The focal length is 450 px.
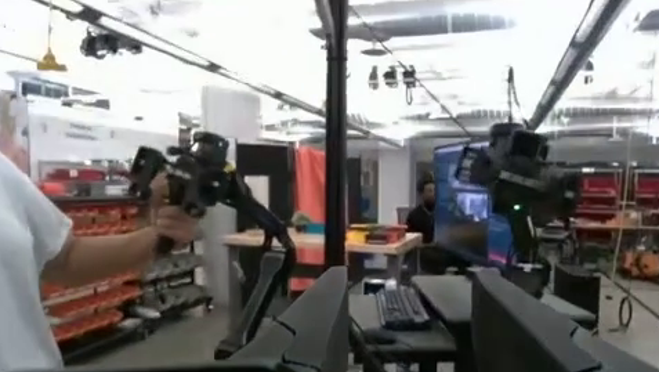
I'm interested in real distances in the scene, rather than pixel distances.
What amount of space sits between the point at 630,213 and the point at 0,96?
5.716m

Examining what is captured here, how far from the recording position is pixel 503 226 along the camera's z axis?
1.298 metres

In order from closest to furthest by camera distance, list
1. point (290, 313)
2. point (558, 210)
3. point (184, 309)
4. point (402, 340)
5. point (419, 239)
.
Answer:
point (290, 313) → point (558, 210) → point (402, 340) → point (419, 239) → point (184, 309)

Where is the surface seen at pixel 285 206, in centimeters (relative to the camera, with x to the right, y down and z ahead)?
(-33.5, 16.7, 357.5)

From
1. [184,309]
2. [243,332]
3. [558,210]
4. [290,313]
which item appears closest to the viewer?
[290,313]

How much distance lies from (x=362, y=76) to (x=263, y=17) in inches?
51.62

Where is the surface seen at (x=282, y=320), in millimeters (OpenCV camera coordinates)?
(-8, 23, 75)

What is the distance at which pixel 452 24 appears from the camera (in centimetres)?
376.5

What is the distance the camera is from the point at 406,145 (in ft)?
16.767

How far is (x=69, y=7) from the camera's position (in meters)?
2.941

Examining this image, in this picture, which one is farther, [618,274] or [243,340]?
[618,274]

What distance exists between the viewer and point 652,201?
15.815ft

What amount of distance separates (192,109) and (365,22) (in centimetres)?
211.8

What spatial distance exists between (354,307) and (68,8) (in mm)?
2598

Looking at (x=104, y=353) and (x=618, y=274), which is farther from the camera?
(x=618, y=274)

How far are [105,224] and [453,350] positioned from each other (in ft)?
11.518

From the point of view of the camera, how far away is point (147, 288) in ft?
14.911

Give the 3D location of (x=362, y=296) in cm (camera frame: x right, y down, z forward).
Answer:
(14.0, 45.5, 181.9)

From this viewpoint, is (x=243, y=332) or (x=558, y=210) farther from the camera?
(x=243, y=332)

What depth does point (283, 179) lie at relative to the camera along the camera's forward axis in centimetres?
363.3

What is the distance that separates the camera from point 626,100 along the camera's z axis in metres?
4.572

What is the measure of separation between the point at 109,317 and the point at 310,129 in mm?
2745

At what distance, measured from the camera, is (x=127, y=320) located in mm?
4151
